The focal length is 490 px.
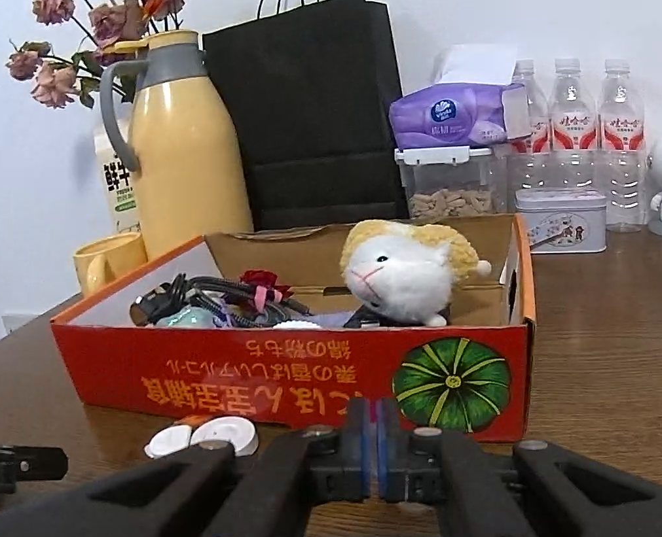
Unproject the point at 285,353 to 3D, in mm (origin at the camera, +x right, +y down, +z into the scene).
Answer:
(-24, 44, 249)

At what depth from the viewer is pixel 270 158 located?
2.053 ft

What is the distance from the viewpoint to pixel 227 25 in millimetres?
688

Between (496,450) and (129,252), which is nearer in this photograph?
(496,450)

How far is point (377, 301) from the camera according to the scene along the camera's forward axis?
0.28 metres

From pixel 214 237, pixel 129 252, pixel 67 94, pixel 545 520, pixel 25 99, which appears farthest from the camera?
pixel 25 99

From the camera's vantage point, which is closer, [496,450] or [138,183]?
[496,450]

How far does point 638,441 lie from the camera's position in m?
0.20

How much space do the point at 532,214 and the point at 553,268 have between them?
72mm

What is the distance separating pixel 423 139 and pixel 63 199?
0.81m

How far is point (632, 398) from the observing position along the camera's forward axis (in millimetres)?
238

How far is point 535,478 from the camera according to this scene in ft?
0.24

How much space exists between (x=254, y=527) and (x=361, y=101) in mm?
541

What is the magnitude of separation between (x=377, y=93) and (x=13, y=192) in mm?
975

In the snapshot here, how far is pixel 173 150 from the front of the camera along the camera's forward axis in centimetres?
50.6

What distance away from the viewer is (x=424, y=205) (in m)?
0.55

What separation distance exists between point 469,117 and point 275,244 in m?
0.24

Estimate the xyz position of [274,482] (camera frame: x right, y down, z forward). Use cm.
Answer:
(-1.0, 3.5, 7.5)

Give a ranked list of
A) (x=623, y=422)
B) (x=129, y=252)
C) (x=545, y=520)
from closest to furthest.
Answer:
(x=545, y=520), (x=623, y=422), (x=129, y=252)

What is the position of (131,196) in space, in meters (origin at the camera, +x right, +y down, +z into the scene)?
(-0.286, -0.104, 0.652)

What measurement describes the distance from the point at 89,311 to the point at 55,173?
758mm

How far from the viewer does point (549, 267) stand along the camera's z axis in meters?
0.47

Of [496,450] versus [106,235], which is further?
[106,235]
